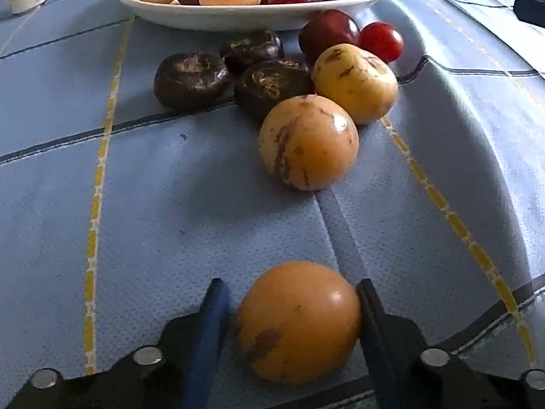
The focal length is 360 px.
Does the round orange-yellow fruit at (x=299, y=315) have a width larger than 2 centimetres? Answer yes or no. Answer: yes
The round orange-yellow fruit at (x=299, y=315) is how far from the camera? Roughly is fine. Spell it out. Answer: ten centimetres
